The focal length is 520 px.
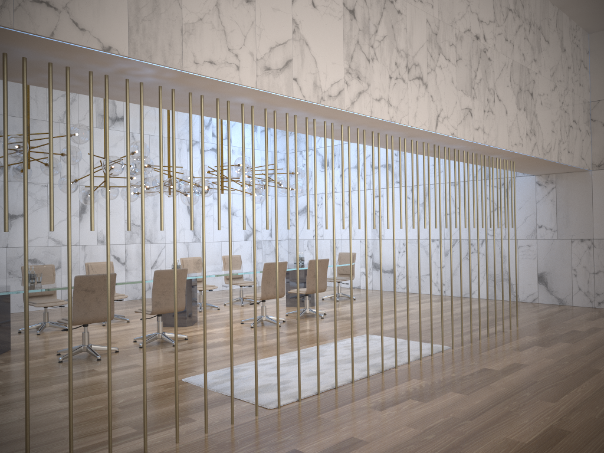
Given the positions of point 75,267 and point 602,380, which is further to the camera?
point 75,267

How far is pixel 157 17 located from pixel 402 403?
11.4 ft

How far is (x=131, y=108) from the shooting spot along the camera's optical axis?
1174 cm

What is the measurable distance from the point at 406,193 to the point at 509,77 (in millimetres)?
2705

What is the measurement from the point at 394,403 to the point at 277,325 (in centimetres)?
118

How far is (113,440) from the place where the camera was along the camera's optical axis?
3.67 metres

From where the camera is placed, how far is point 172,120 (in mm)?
3632

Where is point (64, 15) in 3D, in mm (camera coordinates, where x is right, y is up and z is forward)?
(-1295, 1153, 2852)

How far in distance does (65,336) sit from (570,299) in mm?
8719

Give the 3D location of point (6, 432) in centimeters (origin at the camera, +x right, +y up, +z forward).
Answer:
(-218, -152, 386)

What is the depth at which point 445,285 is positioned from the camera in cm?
1159

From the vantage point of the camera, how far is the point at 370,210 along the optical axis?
1306 centimetres

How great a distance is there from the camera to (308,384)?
4.90m

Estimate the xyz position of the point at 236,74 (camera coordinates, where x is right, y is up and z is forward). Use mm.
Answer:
(-461, 1073, 3697)

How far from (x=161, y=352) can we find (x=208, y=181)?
2901mm

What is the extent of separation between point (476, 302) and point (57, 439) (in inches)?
337

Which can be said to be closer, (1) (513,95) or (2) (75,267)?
(1) (513,95)

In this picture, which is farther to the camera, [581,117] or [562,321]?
[581,117]

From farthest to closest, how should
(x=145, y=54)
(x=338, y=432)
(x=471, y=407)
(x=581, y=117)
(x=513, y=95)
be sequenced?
1. (x=581, y=117)
2. (x=513, y=95)
3. (x=471, y=407)
4. (x=338, y=432)
5. (x=145, y=54)

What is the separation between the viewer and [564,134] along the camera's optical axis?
853 centimetres

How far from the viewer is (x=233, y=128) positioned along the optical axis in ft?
45.2

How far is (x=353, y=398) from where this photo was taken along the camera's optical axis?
14.8ft

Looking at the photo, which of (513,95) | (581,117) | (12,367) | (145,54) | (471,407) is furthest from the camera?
(581,117)
